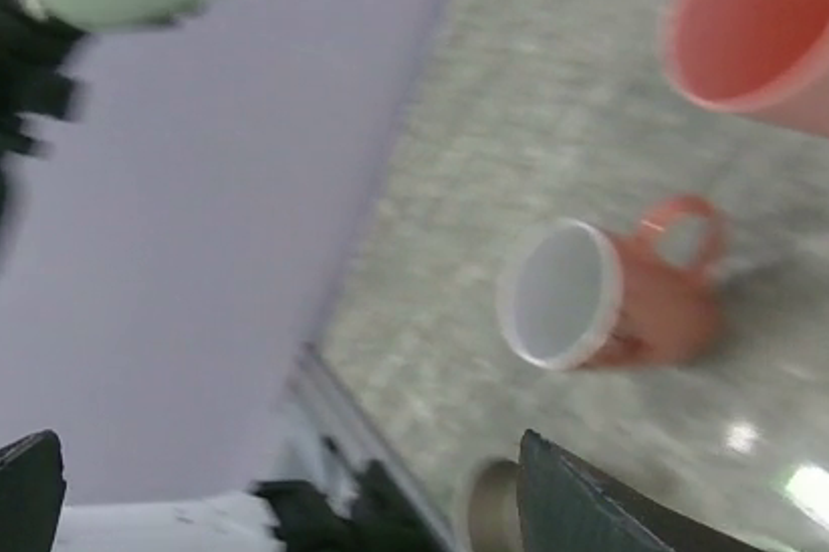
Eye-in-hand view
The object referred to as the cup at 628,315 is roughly 121 mm long.
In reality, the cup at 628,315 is 73 mm wide.
